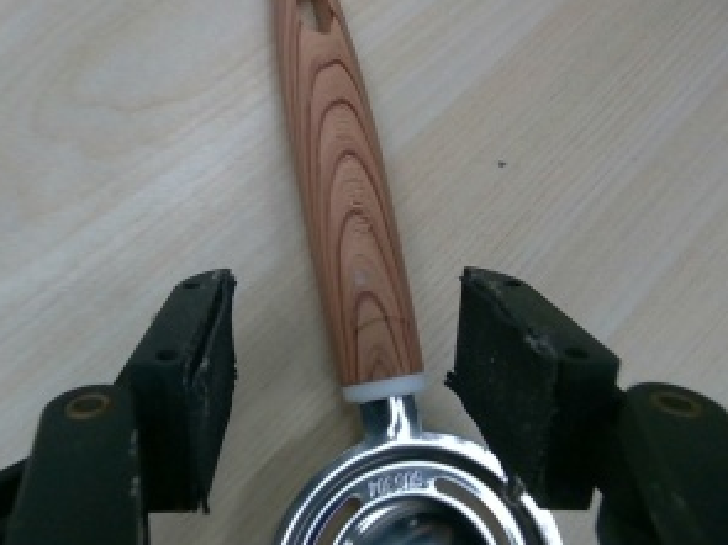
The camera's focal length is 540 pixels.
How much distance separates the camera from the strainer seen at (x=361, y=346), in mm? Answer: Around 125 mm
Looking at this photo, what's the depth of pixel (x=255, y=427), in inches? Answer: Around 5.3 in
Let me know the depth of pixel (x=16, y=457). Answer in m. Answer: Around 0.118 m
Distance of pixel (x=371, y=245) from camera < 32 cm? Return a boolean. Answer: True
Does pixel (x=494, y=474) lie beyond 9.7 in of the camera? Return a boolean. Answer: False
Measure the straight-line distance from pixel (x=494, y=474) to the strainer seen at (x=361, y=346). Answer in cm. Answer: Around 3.9 cm
